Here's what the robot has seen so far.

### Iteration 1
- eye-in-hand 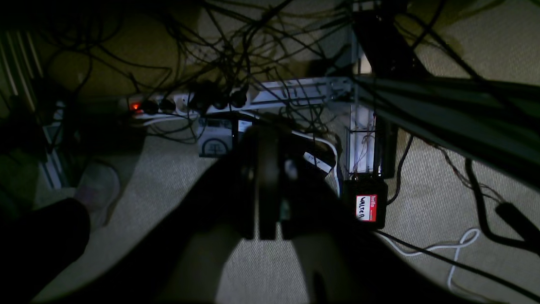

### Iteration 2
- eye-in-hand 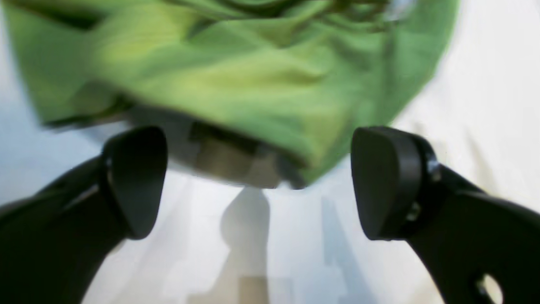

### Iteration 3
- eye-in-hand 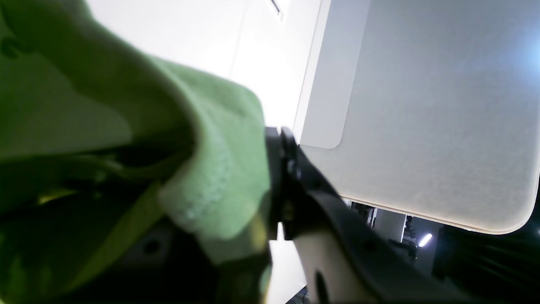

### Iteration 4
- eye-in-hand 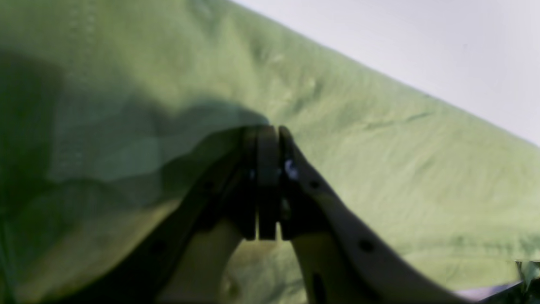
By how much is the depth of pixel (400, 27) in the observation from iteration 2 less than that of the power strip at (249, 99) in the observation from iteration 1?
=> 35.0 centimetres
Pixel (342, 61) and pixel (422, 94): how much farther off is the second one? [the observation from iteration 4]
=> 2.5 centimetres
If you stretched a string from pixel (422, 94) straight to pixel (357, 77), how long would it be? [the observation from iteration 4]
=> 4.9 centimetres
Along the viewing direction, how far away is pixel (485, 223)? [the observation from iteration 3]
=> 45.8 centimetres
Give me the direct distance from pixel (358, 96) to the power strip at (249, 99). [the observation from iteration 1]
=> 23.6 centimetres
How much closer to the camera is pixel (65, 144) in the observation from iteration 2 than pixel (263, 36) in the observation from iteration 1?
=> 45.7 centimetres
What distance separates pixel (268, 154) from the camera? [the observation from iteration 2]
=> 19.5 centimetres
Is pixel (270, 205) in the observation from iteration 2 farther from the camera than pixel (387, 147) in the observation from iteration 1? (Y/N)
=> N
